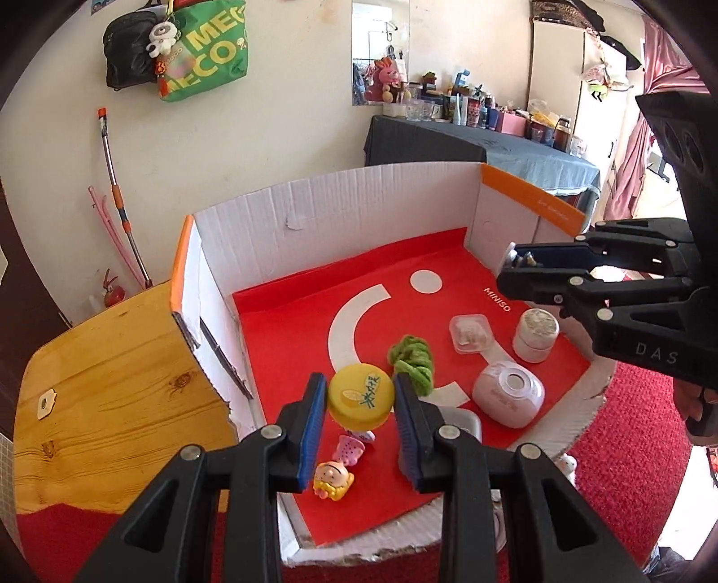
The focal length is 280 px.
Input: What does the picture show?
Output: A black gripper holds a round yellow object over an open cardboard box with a red base and several small items inside, in a lived-in room.
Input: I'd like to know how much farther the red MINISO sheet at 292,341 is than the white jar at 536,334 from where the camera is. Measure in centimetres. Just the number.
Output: 4.4
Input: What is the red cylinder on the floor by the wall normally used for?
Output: Putting out fires
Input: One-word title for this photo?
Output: Gripping
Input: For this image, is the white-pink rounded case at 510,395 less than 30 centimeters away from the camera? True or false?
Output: True.
